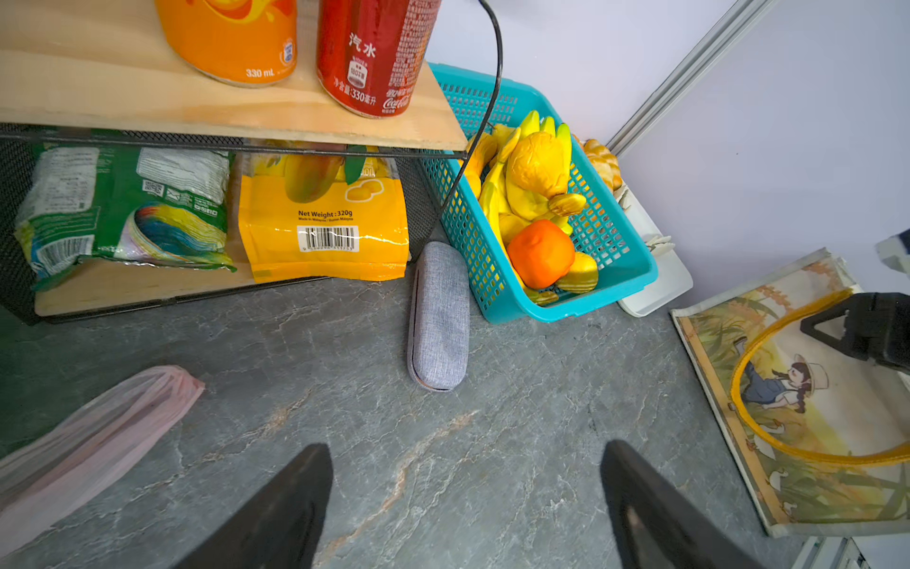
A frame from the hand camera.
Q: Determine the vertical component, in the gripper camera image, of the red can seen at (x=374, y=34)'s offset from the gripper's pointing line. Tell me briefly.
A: The red can seen at (x=374, y=34) is 12.3 centimeters up.
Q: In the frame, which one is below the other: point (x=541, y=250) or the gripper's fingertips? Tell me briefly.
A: The gripper's fingertips appear below point (x=541, y=250) in the frame.
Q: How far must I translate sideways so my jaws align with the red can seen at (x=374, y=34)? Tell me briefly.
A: It comes to 4.5 centimeters left.
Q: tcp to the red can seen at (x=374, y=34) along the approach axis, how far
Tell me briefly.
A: 15.6 centimeters forward.
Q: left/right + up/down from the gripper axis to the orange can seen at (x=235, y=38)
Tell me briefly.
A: 11.3 centimeters left and 11.8 centimeters up in the gripper frame.
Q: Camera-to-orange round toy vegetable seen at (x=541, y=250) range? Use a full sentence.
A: The orange round toy vegetable seen at (x=541, y=250) sits about 35.9 centimeters away.
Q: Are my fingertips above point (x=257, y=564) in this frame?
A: Yes.
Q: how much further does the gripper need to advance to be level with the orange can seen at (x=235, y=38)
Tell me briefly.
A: The orange can seen at (x=235, y=38) is 13.8 centimeters ahead.
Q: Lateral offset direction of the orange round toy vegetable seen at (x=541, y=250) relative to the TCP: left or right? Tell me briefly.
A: Right, judging by the image.
